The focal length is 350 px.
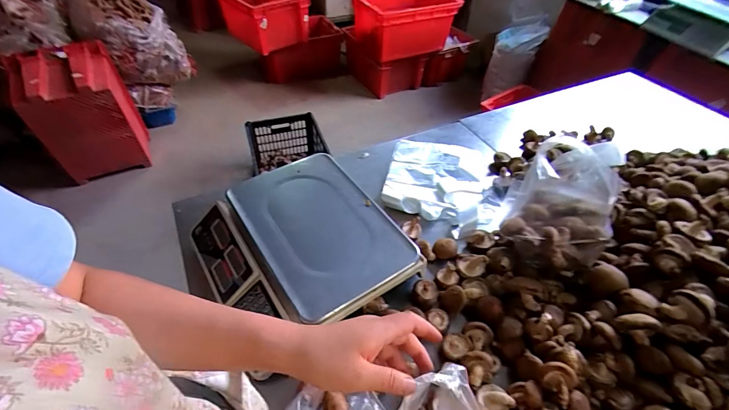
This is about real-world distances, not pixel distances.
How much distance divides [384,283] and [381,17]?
1915mm

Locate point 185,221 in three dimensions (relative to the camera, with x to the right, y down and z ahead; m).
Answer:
(-0.377, 0.035, 0.733)

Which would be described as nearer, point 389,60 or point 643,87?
point 643,87

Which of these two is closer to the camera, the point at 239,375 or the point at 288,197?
the point at 239,375

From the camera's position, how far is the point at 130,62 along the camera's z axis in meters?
1.786

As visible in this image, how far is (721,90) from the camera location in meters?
1.468

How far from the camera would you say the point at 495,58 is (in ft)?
7.341

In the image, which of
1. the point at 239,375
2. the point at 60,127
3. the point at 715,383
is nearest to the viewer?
the point at 239,375

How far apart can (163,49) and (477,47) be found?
194.9 cm

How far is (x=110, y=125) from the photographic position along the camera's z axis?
1.701m

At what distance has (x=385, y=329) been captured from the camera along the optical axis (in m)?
0.324

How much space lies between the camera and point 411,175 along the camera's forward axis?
832 mm

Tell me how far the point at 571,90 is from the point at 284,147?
1.395 metres

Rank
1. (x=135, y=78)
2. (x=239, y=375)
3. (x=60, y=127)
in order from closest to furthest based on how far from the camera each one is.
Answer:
(x=239, y=375)
(x=60, y=127)
(x=135, y=78)

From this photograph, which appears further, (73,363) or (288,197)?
(288,197)

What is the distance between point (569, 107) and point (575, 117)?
0.130 feet

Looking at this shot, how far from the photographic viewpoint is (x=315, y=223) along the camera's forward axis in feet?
2.015

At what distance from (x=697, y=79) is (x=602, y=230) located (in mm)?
1546

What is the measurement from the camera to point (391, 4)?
222.8 centimetres

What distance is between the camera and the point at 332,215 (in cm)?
62.2

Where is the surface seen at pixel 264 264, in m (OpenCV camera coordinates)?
(-0.161, 0.096, 0.559)

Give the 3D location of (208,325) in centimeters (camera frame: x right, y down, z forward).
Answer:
(-13.7, 10.6, 30.7)

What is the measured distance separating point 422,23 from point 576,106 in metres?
1.263
